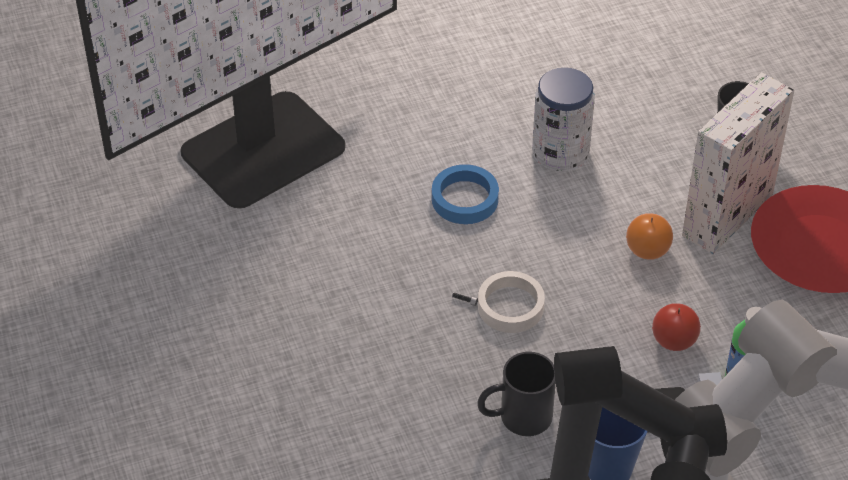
the monitor at (208,65) camera range:
2.69 meters
the box at (736,162) camera range:
2.63 meters
the mug at (524,394) camera range:
2.47 meters
the surface at (63,141) camera range:
2.91 meters
the surface at (576,439) camera range:
2.16 meters
the surface at (463,209) camera range:
2.78 meters
the box at (736,162) / the mug at (524,394) distance:
0.47 meters
